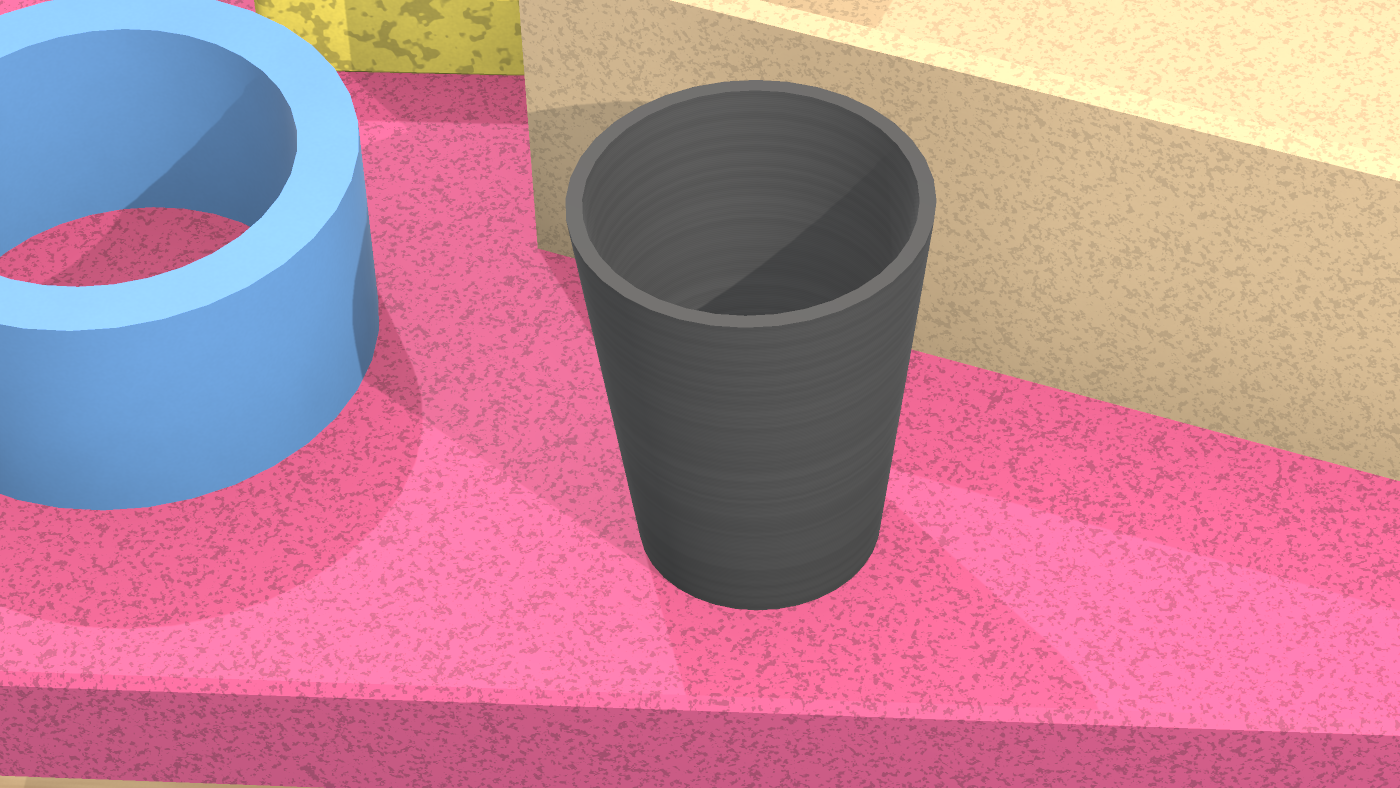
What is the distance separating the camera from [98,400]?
0.80 metres

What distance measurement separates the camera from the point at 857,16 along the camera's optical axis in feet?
3.00

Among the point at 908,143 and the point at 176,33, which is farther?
the point at 176,33

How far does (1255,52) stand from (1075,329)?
0.11 meters

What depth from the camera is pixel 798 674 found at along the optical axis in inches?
30.78

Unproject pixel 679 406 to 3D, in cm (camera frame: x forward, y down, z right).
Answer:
(75.1, 0.2, -0.4)

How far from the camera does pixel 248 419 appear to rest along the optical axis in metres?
0.81

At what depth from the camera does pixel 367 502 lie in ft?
2.68

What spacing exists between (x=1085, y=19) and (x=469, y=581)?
0.20 meters

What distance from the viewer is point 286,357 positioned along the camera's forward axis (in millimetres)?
810

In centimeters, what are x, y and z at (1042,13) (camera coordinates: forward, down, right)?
(91.3, -8.2, 7.4)

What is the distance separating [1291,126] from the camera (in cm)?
88.4

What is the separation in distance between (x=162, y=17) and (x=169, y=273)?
0.08 metres

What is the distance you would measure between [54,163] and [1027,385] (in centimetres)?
20.5

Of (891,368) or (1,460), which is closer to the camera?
(891,368)

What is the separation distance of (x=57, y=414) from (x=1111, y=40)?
248 millimetres

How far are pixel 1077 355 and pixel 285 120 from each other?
0.16 meters

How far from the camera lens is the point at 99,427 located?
80.2 cm

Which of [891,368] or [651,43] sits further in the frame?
[651,43]

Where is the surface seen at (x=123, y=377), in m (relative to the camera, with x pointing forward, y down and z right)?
(0.793, -0.003, -0.108)

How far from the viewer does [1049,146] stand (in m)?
0.79
